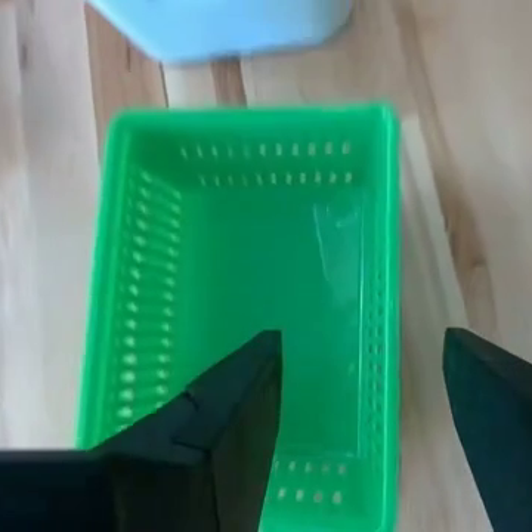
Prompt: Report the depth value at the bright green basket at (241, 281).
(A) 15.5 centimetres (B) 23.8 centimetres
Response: B

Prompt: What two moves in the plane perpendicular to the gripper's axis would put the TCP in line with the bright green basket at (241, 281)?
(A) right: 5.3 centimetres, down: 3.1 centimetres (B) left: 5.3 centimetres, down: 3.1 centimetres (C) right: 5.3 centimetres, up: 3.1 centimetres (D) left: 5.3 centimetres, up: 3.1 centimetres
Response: B

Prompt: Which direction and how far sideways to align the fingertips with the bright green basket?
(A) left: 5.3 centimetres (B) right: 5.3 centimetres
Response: A

